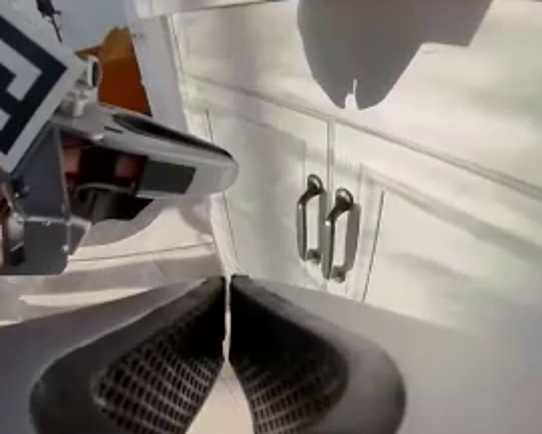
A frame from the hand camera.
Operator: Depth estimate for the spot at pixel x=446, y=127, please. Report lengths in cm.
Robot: 16.1 cm
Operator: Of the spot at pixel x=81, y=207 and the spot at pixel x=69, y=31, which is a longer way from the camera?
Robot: the spot at pixel x=69, y=31
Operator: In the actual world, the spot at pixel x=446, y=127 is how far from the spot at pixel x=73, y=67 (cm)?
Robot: 20.0 cm
